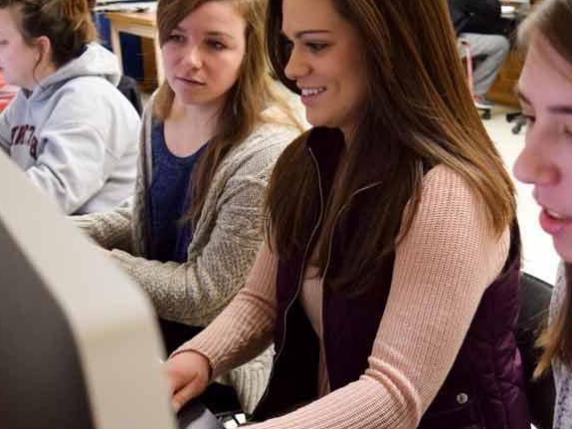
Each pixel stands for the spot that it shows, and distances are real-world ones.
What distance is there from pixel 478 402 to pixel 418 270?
21 cm

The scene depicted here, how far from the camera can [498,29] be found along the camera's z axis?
21.9ft

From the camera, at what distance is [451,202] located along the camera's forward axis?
1189mm

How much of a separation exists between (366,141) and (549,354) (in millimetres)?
395

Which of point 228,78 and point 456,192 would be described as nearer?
point 456,192

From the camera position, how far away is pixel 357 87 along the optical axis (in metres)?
1.31

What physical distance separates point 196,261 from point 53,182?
2.01ft

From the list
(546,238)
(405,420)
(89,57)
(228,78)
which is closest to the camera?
(405,420)

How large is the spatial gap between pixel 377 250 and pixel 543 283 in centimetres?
34

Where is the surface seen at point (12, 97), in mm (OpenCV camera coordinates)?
(-1030, -443, 3562)

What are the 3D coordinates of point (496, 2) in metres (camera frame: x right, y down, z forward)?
(1.50, -1.51, 6.59)

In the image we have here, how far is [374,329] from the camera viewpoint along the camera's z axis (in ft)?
4.11

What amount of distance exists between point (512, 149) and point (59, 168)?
400 cm

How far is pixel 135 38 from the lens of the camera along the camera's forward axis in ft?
28.2

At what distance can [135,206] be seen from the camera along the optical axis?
2.00 metres

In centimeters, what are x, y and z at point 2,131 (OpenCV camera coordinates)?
(-79, -23, 262)

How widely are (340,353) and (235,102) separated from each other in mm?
682

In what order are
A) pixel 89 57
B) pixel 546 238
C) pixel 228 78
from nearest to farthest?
1. pixel 228 78
2. pixel 89 57
3. pixel 546 238

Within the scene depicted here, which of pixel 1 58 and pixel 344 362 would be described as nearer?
pixel 344 362

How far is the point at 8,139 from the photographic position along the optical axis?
8.53ft

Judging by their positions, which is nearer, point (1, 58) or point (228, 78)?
point (228, 78)

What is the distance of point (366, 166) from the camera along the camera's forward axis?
1.27 meters

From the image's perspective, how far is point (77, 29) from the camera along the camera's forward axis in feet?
7.88
